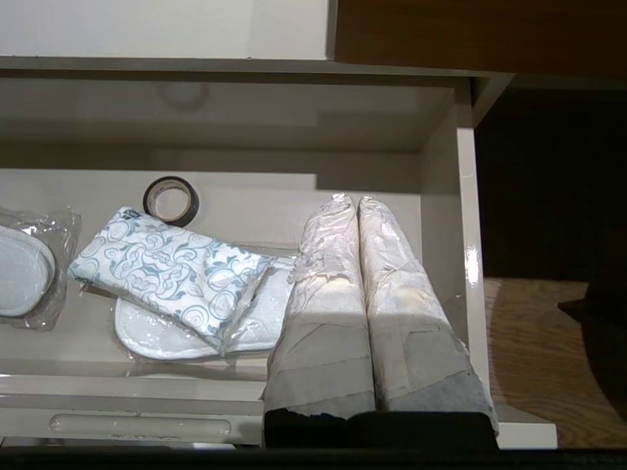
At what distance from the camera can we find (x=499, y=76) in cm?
34.3

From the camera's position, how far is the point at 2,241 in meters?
0.484

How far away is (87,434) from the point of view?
0.294 m

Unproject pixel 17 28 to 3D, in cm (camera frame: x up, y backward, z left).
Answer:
(17.3, -34.9, 24.8)

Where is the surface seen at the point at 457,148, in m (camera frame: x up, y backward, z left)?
(0.080, -0.386, -0.134)

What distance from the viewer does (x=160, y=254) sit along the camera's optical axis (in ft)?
1.425

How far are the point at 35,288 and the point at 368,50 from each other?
44.0 cm

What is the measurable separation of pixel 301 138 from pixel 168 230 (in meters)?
0.188

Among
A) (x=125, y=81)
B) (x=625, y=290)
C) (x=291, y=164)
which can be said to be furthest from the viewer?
(x=625, y=290)

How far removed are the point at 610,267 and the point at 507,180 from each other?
1.016 feet

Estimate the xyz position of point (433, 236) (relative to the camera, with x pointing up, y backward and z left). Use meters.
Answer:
(-0.002, -0.464, -0.133)

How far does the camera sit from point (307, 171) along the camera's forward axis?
540mm

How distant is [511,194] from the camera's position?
3.246 ft

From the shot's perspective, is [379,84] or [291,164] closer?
[379,84]

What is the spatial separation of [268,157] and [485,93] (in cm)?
27.6

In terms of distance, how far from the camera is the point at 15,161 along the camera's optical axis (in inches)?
21.51

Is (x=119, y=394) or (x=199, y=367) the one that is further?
(x=199, y=367)

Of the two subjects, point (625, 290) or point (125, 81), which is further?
point (625, 290)

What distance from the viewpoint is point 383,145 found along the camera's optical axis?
520 millimetres

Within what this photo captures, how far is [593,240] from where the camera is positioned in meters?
0.970

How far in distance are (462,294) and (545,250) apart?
2.352 ft

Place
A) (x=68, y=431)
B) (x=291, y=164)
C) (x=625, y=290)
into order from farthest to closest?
1. (x=625, y=290)
2. (x=291, y=164)
3. (x=68, y=431)

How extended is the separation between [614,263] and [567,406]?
34.9 centimetres
